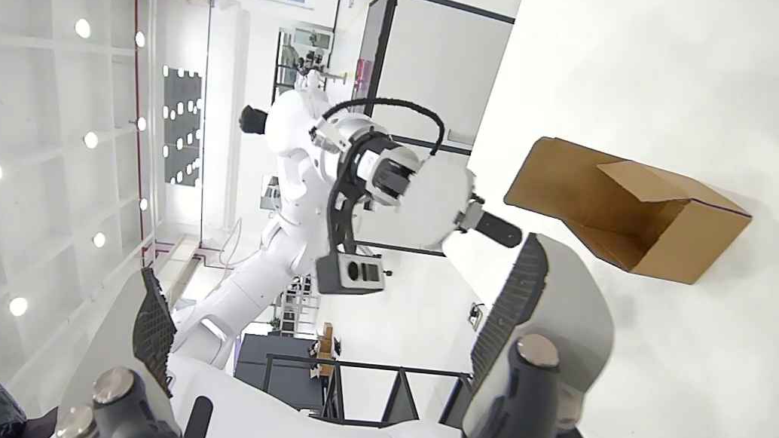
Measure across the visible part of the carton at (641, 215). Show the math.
True span ~ 19.9 cm
Opposite edges: (526, 158), (720, 255)
Span in the image = sqrt((720 - 526)**2 + (255 - 158)**2) = 217 px
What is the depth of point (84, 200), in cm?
516.9
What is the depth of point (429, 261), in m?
2.623
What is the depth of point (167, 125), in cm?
627.5
